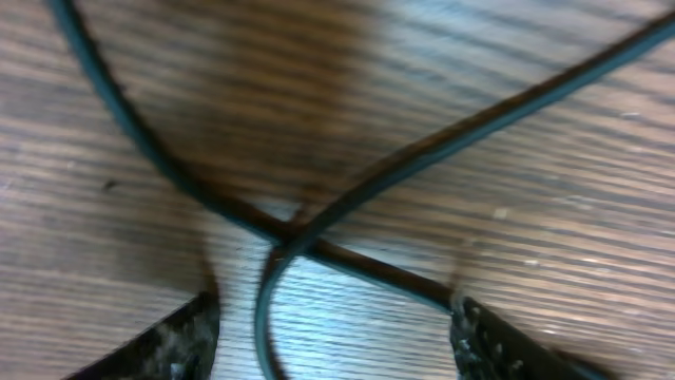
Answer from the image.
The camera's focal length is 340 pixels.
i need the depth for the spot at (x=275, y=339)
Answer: 10.3 cm
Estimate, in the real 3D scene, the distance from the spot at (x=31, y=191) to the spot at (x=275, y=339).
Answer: 7.4 cm
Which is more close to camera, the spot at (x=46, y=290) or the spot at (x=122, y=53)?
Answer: the spot at (x=122, y=53)
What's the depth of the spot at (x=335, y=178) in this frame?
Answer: 8.3 cm
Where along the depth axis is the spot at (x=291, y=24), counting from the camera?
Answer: 6.9 cm
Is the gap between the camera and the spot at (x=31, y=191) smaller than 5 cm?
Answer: no
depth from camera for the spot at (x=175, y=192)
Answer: 8.3 cm
